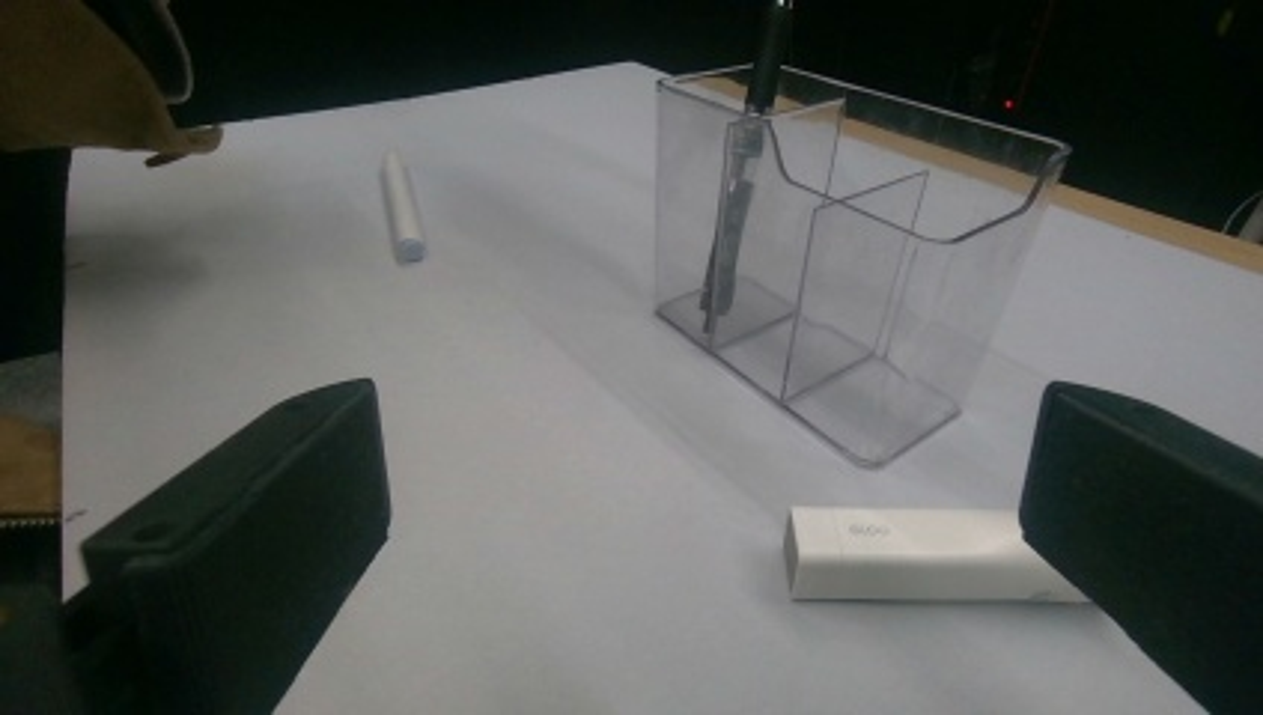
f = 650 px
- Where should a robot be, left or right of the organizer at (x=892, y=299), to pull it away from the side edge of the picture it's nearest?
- Left
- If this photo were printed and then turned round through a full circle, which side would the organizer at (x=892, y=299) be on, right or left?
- Right
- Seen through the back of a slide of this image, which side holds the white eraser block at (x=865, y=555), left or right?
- Left
